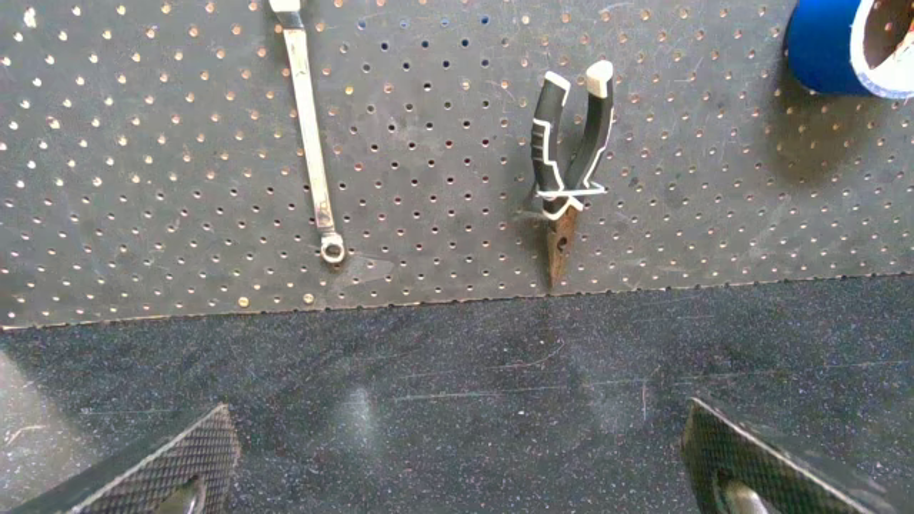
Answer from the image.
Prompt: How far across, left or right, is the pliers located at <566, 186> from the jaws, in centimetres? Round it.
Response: Estimate: 7 cm right.

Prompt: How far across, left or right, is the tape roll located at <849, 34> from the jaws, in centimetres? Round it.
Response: Estimate: 22 cm right.

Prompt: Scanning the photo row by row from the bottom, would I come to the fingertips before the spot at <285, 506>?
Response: No.

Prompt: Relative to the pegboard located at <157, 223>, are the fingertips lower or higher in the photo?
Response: In the photo, the fingertips appear lower than the pegboard located at <157, 223>.

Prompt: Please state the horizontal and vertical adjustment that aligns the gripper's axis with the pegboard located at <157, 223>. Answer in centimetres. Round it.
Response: Shift 23 cm left and 5 cm down.

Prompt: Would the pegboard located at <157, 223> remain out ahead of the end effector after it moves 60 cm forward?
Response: No.

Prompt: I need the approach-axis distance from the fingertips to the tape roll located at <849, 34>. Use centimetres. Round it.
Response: Still 24 cm.

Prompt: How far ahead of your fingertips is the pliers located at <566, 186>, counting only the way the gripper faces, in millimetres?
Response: 241 mm forward.

